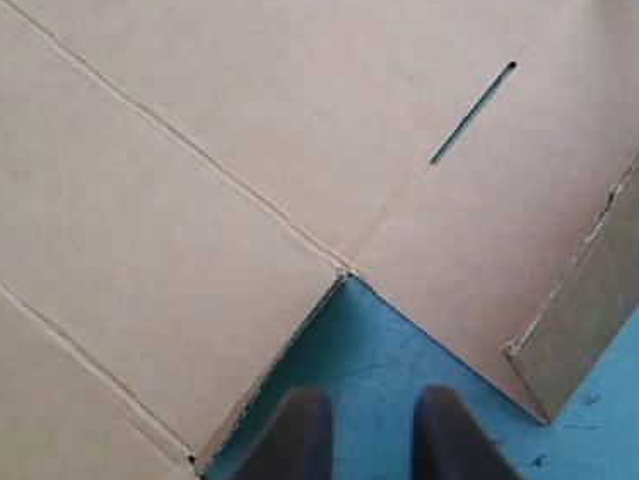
to reach the box at pixel (154, 79) do the jaws go right? -> No.
After a 51 cm push forward along its pointing axis, is the end effector still shy of the box at pixel (154, 79)? -> No.
